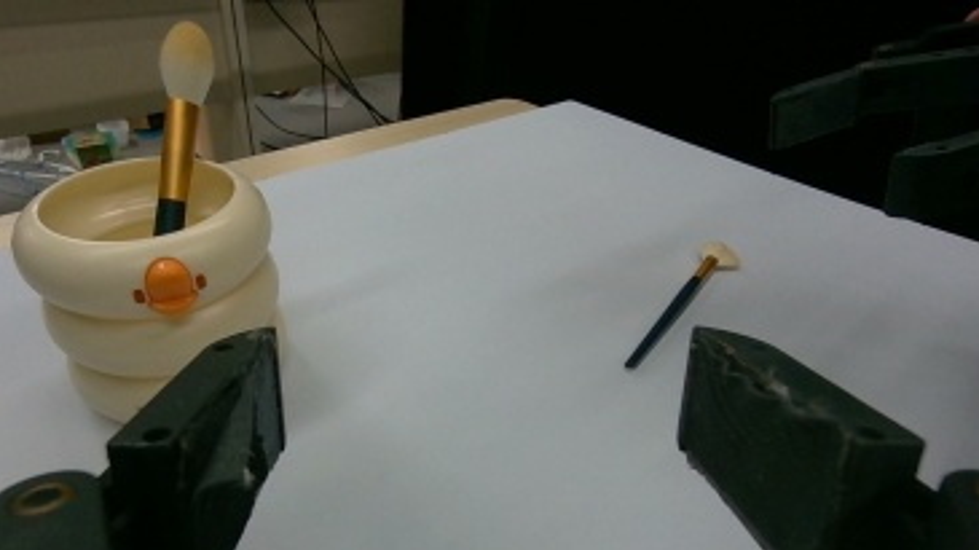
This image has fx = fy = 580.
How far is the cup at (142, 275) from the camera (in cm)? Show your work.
Actual span ≈ 10.0 cm
Opposite edges: (46, 322), (269, 216)
Span in the image = √((269 - 46)² + (322 - 216)²) = 247 px
Depth = focal length · actual span / span in the image = 580 · 10.0 / 247 = 23.5 cm
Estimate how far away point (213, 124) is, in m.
1.850
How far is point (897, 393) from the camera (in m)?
0.319
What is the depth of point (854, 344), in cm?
35.1
